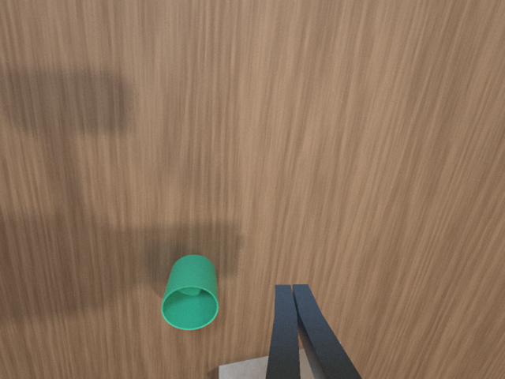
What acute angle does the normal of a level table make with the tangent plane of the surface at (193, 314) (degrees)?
2
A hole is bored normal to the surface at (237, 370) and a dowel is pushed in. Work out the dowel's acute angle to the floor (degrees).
0
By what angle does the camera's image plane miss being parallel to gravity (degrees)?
67
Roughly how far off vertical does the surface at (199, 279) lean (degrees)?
2
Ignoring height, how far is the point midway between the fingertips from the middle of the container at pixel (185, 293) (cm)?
7
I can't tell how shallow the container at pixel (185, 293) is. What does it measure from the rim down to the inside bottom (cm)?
3
